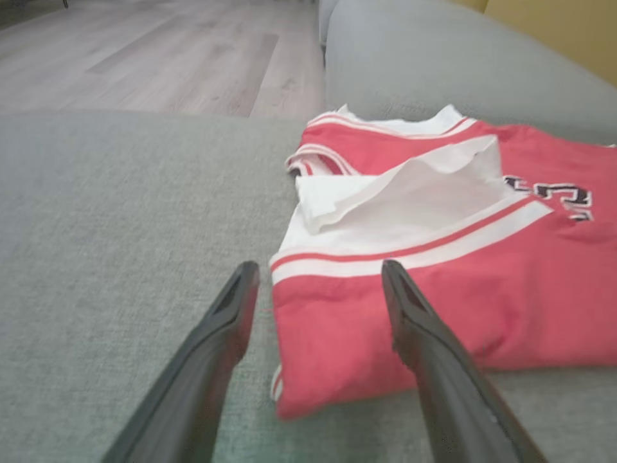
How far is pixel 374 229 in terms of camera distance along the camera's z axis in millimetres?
154

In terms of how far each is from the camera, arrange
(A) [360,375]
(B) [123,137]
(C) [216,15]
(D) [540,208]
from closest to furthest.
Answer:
(A) [360,375], (D) [540,208], (B) [123,137], (C) [216,15]

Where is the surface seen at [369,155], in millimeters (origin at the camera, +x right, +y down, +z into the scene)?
(44, -55, 228)

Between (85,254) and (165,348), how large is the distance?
0.068 metres

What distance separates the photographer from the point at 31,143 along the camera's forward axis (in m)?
0.234

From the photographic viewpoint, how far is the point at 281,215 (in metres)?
0.177

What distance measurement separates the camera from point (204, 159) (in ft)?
0.727

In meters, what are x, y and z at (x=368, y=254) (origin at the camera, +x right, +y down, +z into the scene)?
(0.028, 0.011, 0.143)

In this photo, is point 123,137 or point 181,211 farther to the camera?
point 123,137

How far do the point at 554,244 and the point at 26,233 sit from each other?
0.883ft

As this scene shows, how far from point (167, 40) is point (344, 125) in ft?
6.215

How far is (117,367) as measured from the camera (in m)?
0.112

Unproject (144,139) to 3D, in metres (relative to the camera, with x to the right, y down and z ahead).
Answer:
(-0.124, -0.069, 0.241)

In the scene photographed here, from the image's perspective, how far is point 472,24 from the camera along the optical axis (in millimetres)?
804

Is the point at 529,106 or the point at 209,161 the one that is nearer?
the point at 209,161

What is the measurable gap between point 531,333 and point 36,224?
23.8 cm

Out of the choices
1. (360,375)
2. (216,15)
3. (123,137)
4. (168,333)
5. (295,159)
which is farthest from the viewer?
(216,15)

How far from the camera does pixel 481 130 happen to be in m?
0.268

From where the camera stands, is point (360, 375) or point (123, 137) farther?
point (123, 137)

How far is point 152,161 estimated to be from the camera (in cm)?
21.5

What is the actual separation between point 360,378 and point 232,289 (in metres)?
0.050

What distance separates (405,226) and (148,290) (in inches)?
4.83

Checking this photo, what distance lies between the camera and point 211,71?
139.8 cm
